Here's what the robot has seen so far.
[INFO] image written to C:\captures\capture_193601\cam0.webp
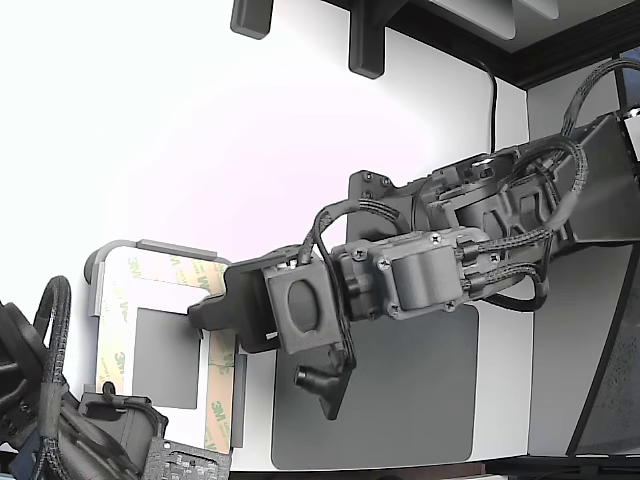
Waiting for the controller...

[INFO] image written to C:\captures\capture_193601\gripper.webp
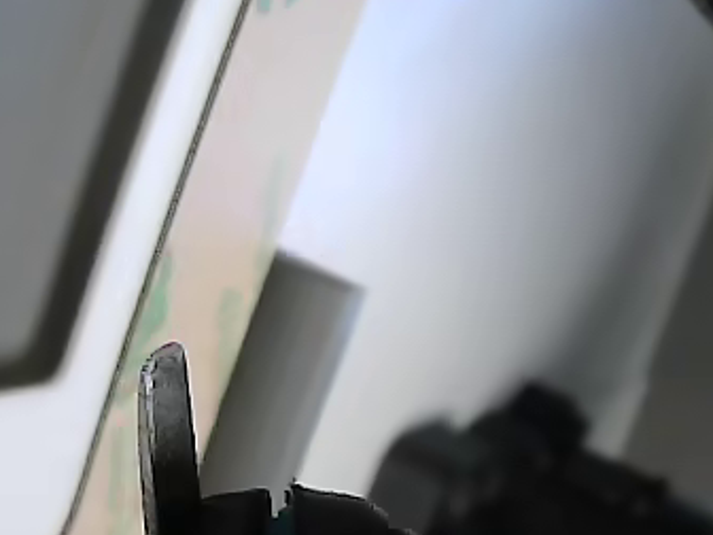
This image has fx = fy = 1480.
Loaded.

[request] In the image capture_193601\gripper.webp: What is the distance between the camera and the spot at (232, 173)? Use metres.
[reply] Around 0.203 m
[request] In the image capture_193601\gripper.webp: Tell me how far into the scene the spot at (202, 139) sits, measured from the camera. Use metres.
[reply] Around 0.192 m
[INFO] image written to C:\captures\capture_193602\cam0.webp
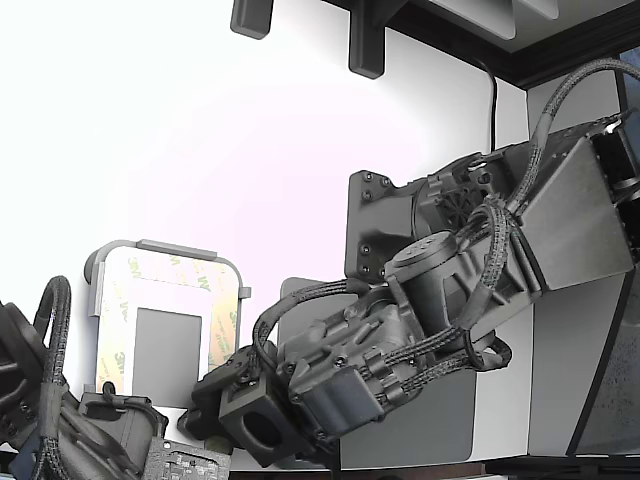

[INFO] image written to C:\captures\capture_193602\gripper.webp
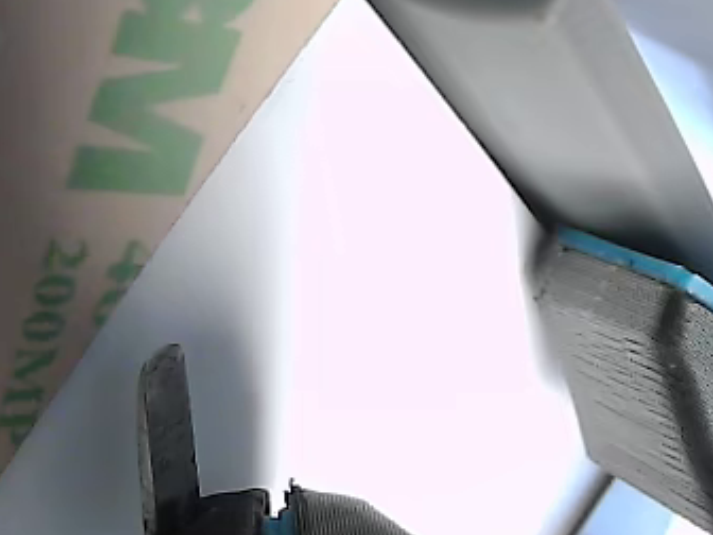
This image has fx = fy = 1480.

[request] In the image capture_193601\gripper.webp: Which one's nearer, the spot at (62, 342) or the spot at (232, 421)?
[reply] The spot at (62, 342)
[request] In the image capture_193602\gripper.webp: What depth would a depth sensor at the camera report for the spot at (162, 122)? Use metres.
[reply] Around 0.105 m
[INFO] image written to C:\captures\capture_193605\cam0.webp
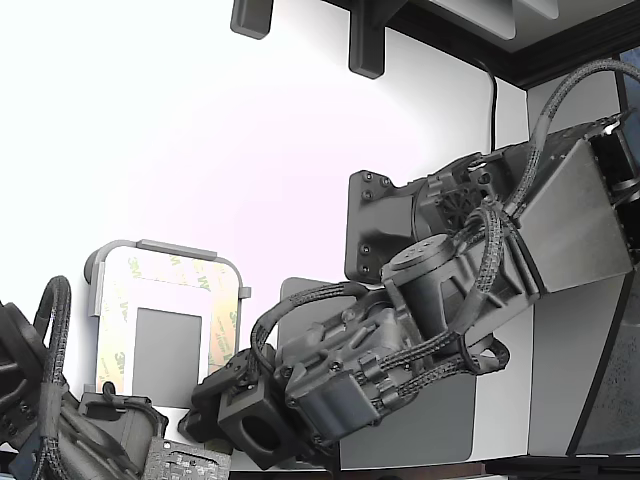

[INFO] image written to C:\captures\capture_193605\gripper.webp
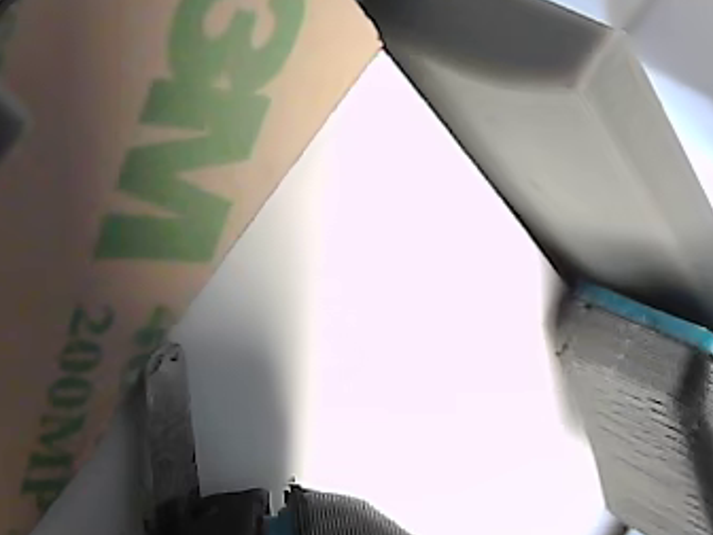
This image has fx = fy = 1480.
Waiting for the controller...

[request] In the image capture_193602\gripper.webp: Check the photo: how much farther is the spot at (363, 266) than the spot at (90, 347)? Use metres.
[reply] Around 0.021 m
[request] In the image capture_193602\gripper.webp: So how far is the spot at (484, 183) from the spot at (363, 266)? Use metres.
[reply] Around 0.017 m
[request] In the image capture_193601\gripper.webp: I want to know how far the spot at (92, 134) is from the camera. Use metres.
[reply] Around 0.171 m
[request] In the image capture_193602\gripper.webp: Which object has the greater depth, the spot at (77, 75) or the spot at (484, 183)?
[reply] The spot at (484, 183)
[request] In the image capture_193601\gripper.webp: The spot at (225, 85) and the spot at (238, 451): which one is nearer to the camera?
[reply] The spot at (225, 85)
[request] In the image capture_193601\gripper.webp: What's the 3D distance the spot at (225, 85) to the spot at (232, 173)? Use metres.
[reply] Around 0.015 m
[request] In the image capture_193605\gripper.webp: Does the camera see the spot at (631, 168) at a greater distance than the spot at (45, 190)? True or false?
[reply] True
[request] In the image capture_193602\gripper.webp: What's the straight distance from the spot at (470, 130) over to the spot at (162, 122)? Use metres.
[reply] Around 0.040 m
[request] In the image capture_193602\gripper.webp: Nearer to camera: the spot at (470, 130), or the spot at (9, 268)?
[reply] The spot at (9, 268)
